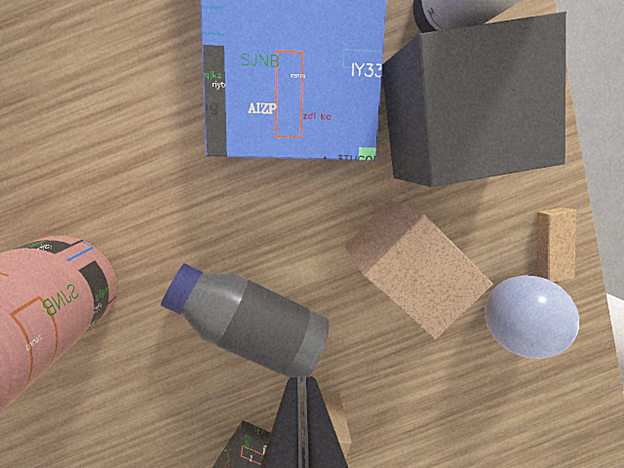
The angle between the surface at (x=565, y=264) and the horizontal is 0°.
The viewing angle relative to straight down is 14°.
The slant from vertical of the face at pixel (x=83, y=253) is 0°.
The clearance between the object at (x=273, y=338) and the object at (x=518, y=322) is 11.4 centimeters.
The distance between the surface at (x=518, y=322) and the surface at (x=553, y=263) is 6.3 centimeters.
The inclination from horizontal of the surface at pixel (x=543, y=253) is 89°.
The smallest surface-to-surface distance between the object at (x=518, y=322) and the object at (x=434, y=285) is 3.7 centimeters.
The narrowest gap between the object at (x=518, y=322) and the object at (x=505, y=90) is 8.0 centimeters.
